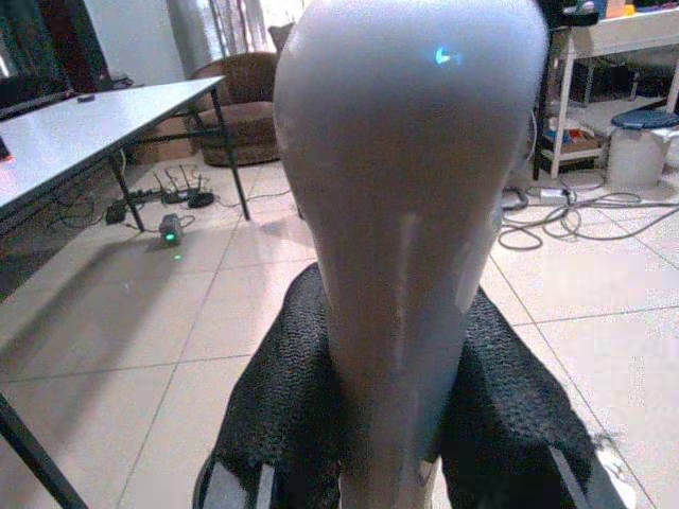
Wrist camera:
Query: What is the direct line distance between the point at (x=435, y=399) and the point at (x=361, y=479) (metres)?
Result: 0.024
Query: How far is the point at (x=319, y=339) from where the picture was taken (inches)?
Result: 2.5
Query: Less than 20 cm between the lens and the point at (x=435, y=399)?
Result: yes
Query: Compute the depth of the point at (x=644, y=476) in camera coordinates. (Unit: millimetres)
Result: 851
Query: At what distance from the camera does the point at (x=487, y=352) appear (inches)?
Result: 2.5
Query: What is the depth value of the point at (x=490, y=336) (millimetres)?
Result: 65
